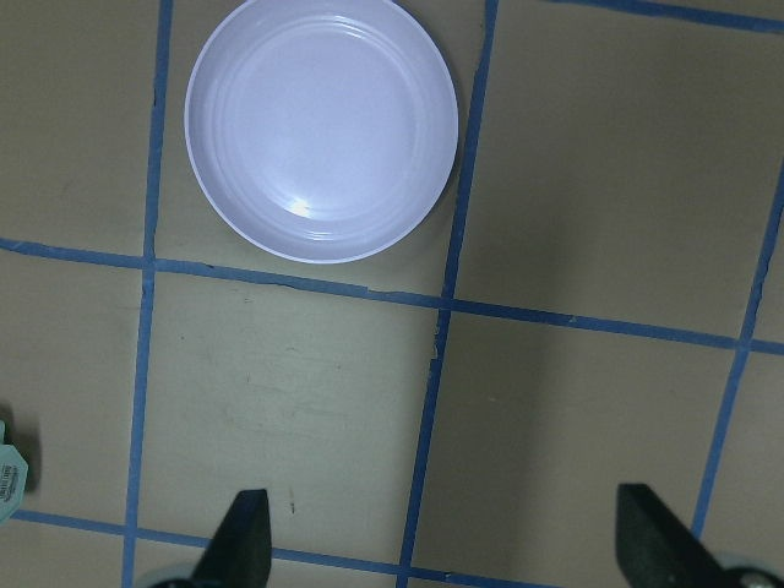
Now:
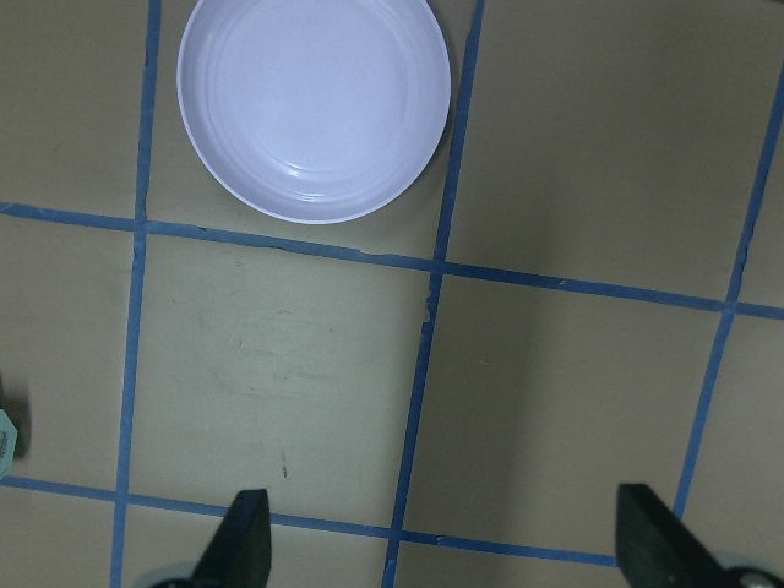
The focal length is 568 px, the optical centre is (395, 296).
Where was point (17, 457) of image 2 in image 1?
[28, 491]
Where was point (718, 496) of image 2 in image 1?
[732, 535]
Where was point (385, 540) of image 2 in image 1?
[393, 577]
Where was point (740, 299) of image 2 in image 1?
[755, 337]
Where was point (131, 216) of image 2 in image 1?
[140, 254]
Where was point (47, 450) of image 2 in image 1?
[57, 484]
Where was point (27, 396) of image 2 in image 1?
[37, 431]
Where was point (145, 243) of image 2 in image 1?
[153, 280]
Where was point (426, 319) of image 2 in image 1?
[435, 355]
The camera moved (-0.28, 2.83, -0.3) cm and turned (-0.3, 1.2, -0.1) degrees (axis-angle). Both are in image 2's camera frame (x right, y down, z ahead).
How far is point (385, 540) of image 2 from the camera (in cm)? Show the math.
Match in image 1: (393, 577)
Lens distortion: small
Corrected for the turn = (393, 577) rotated by (0.3, -1.2, 0.1) degrees = (381, 573)
Shift in y = 573 - 540 = 33 px
Pixels from centre = 573 - 296 = 277 px
Depth = (focal length * move down - pixels from centre * move ahead) / shift = (568 * 2.83 - 277 * (-0.3)) / 33 = (1607.44 - (-83.1)) / 33 = 1690.54 / 33 = 51.2 cm
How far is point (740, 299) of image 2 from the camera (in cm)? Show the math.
Match in image 1: (755, 337)
Lens distortion: small
Corrected for the turn = (755, 337) rotated by (0.3, -1.2, 0.1) degrees = (738, 334)
Shift in y = 334 - 299 = 35 px
Pixels from centre = 334 - 296 = 38 px
Depth = (focal length * move down - pixels from centre * move ahead) / shift = (568 * 2.83 - 38 * (-0.3)) / 35 = (1607.44 - (-11.4)) / 35 = 1618.84 / 35 = 46.3 cm
